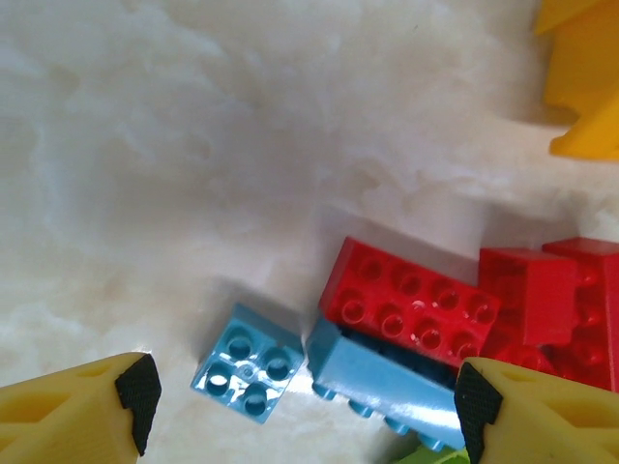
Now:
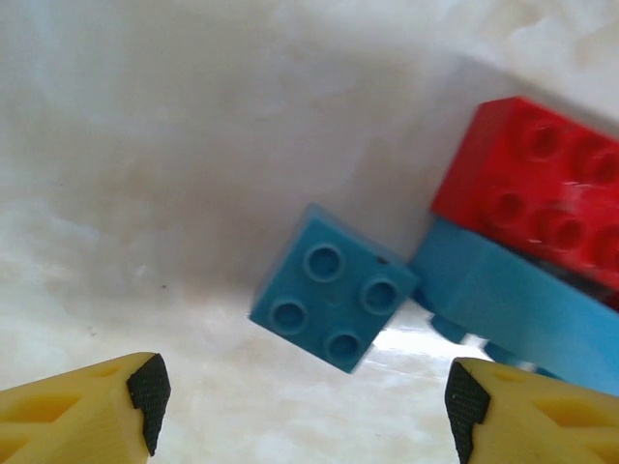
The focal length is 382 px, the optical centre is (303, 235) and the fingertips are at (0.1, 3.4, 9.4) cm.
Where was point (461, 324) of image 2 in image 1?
[331, 388]
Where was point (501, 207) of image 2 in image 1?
[349, 310]
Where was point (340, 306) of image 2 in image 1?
[253, 377]
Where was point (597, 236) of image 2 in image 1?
[412, 325]
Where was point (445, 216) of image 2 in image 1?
[323, 312]
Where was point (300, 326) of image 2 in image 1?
[226, 391]
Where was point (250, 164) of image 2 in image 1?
[195, 276]
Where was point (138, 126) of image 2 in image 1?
[116, 251]
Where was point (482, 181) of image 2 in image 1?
[337, 293]
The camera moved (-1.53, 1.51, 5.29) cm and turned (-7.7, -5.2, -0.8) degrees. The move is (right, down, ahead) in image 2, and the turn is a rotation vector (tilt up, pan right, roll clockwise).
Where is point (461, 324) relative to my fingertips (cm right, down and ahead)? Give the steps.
Match in image 1: (331, 388)
Lens distortion: small
Corrected for the turn = (331, 388) rotated by (7.7, 5.2, 0.8) degrees = (363, 333)
Shift in x = 363 - 461 = -98 px
Pixels from centre = 363 - 303 = 60 px
Depth = (focal length × move right - pixels from centre × move ahead) / shift = (382 × (-1.53) - 60 × 5.29) / (-98) = (-584.46 - 317.4) / (-98) = -901.86 / (-98) = 9.2 cm
Right of the camera = (x - centre x) × depth / focal length = (461 - 303) × 9.2 / 382 = 3.8 cm
Down from the camera = (y - centre y) × depth / focal length = (324 - 235) × 9.2 / 382 = 2.1 cm
Offset = (right, down, depth) - fingertips = (3.8, 2.1, 9.2) - (0.1, 3.4, 9.4) = (3.7, -1.3, -0.2) cm
Is that point where the fingertips would close? maybe
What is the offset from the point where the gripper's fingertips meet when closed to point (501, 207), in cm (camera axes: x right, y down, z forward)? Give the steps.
Match in image 1: (349, 310)
Lens distortion: small
Corrected for the turn = (349, 310) rotated by (7.7, 5.2, 0.8) degrees = (383, 259)
Shift in x = 383 - 501 = -118 px
Pixels from centre = 383 - 303 = 80 px
Depth = (focal length × move right - pixels from centre × move ahead) / shift = (382 × (-1.53) - 80 × 5.29) / (-118) = (-584.46 - 423.2) / (-118) = -1007.66 / (-118) = 8.5 cm
Right of the camera = (x - centre x) × depth / focal length = (501 - 303) × 8.5 / 382 = 4.4 cm
Down from the camera = (y - centre y) × depth / focal length = (207 - 235) × 8.5 / 382 = -0.6 cm
Offset = (right, down, depth) - fingertips = (4.4, -0.6, 8.5) - (0.1, 3.4, 9.4) = (4.3, -4.0, -0.9) cm
Is that point where the fingertips would close? no
